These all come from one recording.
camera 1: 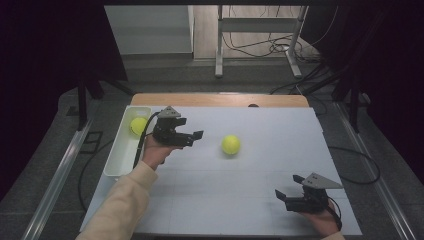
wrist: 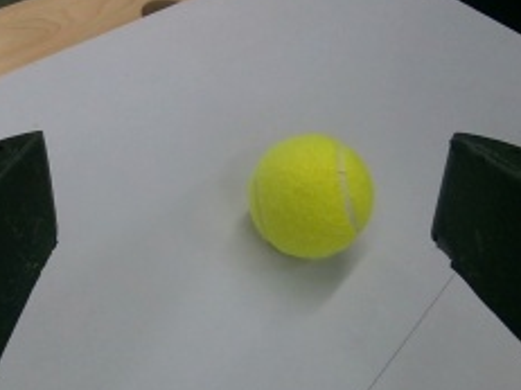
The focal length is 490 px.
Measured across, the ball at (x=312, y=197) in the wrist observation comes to 6.3 cm.
